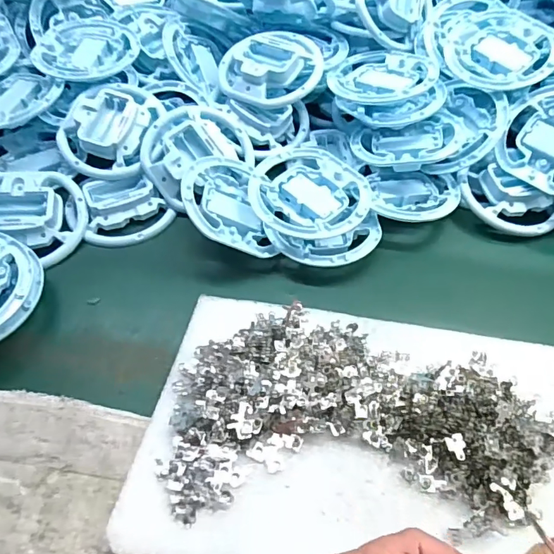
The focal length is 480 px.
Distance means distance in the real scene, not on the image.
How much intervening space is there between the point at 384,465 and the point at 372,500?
0.023 meters

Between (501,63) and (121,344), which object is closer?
(121,344)

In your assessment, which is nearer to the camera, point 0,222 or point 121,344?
point 121,344

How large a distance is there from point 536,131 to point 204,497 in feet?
1.391

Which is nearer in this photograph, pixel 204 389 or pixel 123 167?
pixel 204 389

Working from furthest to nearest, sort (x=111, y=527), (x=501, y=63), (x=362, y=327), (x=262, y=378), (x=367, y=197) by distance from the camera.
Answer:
(x=501, y=63)
(x=367, y=197)
(x=362, y=327)
(x=262, y=378)
(x=111, y=527)

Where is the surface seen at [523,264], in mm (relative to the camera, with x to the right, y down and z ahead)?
(229, -12, 431)

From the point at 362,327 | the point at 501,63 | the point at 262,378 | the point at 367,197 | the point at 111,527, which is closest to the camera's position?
the point at 111,527

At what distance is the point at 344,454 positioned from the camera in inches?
12.17

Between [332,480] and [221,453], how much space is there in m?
0.073

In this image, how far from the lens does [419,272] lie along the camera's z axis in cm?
42.6

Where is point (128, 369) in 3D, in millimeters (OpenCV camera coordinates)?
(-110, 69, 358)

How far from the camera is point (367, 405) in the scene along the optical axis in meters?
0.322

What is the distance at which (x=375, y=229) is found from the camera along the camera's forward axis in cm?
41.4

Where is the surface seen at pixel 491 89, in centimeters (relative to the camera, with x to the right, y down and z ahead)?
(20.7, -18.0, 45.0)

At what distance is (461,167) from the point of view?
0.443 meters

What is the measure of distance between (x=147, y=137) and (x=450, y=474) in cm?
38.8

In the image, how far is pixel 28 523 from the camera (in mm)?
293

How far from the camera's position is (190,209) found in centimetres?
38.8

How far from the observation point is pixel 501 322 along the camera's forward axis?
0.405 metres

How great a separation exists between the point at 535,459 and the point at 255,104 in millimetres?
382

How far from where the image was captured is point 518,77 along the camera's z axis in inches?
17.43

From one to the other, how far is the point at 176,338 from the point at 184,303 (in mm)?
38
